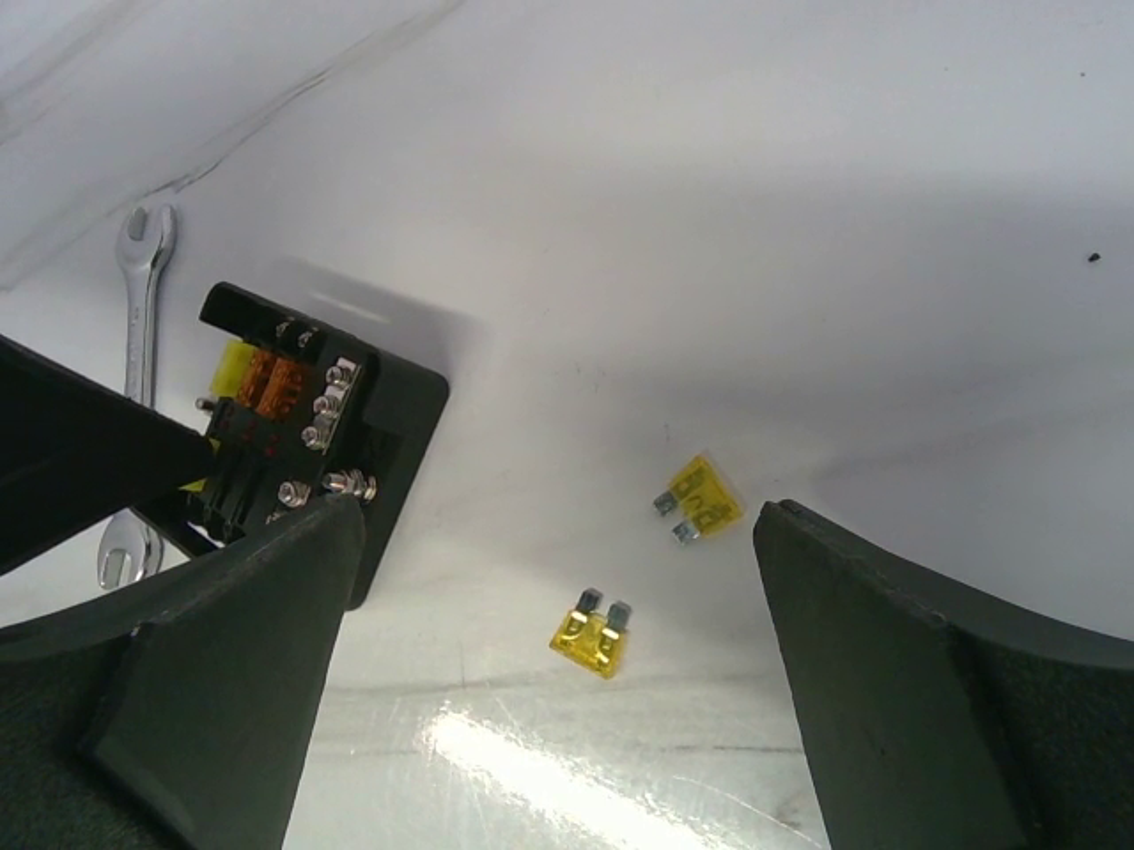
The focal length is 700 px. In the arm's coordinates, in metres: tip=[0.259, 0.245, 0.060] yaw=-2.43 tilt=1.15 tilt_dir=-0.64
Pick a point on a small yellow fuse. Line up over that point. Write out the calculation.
Small yellow fuse: pixel (699, 491)
Spot straight below the gripper: (629, 530)
Gap right in the image ≈ 0.021 m
Gap up in the image ≈ 0.010 m
Image right, in the arm's axes = (cos(yaw), sin(yaw)) = (cos(-2.43), sin(-2.43)) = (-0.757, -0.653)
Image up, in the arm's axes = (-sin(yaw), cos(yaw)) = (0.653, -0.757)
Move = gap right × image right + gap up × image up = 0.021 × (-0.757, -0.653) + 0.010 × (0.653, -0.757) = (-0.009, -0.021) m
Target = tip + move = (0.259, 0.245) + (-0.009, -0.021) = (0.250, 0.224) m
Distance to move = √((-0.009)² + (-0.021)²) = 0.023 m
Already lined up (within 0.02 m)? 0.023 ≥ 0.02, so no
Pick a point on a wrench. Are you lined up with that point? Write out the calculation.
Wrench: pixel (132, 544)
Spot straight below the gripper: (629, 530)
Gap right in the image ≈ -0.214 m
Gap up in the image ≈ 0.003 m
Image right, in the arm's axes = (cos(yaw), sin(yaw)) = (cos(-2.43), sin(-2.43)) = (-0.757, -0.653)
Image up, in the arm's axes = (-sin(yaw), cos(yaw)) = (0.653, -0.757)
Move = gap right × image right + gap up × image up = -0.214 × (-0.757, -0.653) + 0.003 × (0.653, -0.757) = (0.164, 0.137) m
Target = tip + move = (0.259, 0.245) + (0.164, 0.137) = (0.423, 0.382) m
Distance to move = √(0.164² + 0.137²) = 0.214 m
Lined up (within 0.02 m)? 0.214 ≥ 0.02, so no
